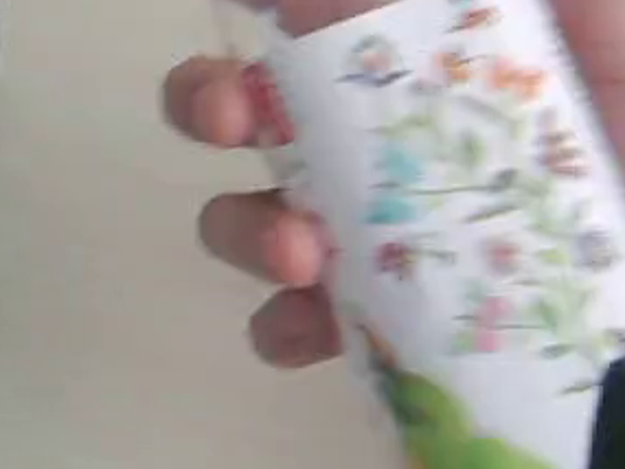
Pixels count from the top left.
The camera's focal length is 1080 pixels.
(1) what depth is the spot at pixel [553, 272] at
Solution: 0.178 m.
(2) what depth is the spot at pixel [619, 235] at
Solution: 0.184 m.
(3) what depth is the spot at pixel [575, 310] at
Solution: 0.178 m.
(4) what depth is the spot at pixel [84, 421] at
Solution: 0.394 m.
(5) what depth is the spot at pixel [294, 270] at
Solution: 0.190 m.
